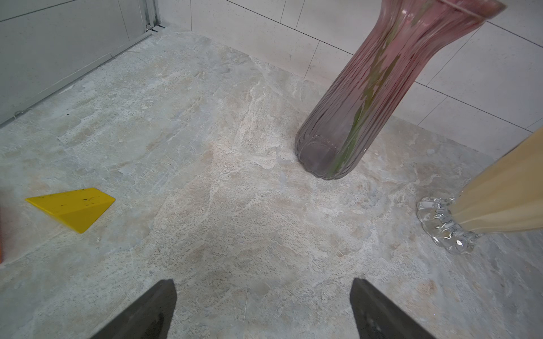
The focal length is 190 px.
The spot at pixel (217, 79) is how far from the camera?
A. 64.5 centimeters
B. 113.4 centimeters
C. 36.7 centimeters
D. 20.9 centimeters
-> C.
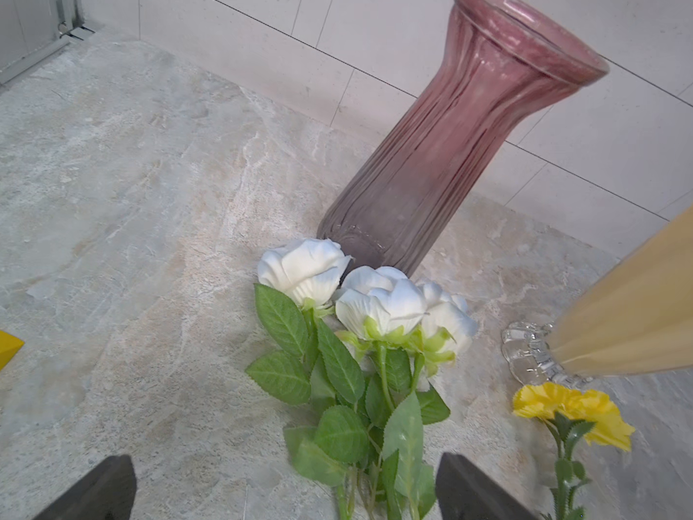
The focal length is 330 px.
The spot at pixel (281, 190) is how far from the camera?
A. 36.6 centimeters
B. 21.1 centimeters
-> A.
